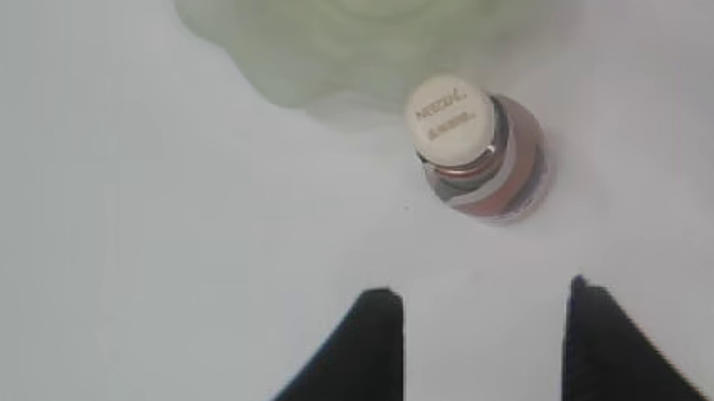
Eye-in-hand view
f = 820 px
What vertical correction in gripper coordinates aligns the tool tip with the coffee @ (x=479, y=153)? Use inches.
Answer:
1.7 in down
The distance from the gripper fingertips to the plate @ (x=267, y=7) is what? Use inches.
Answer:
approx 15.0 in
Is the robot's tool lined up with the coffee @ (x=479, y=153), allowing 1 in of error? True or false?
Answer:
false
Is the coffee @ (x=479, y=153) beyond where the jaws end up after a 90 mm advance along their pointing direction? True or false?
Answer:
true
